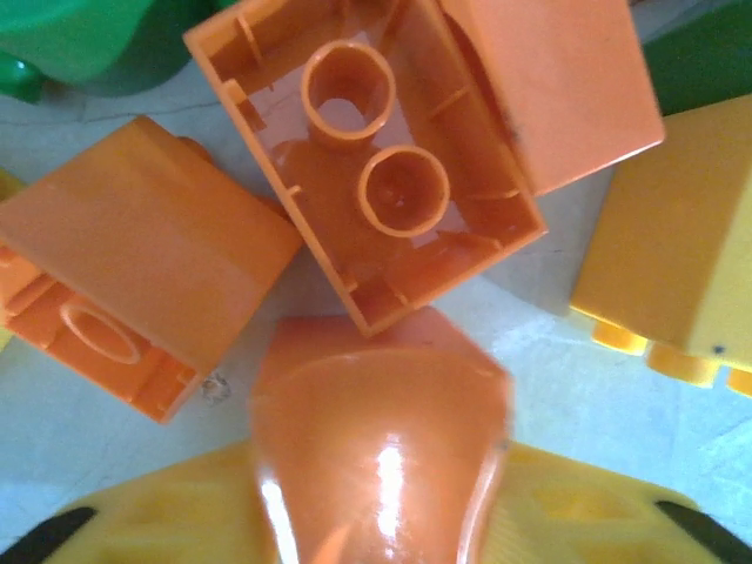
Operator: To pan the camera from the yellow lego @ (682, 270) toward the red-orange lego @ (382, 447), which way should it not turn, right or left?
Robot: Right
Operator: If the camera were level and pointing due north, would the yellow lego @ (682, 270) be toward the west or east?
Robot: East
Operator: Treating the image as a 2D array with row 0 at the bottom, is the yellow lego @ (682, 270) in a higher-numbered row than the red-orange lego @ (382, 447)?
Robot: Yes
Operator: Reading the image from its top edge downward, does the red-orange lego @ (382, 447) come after the yellow lego @ (682, 270)?
Robot: Yes
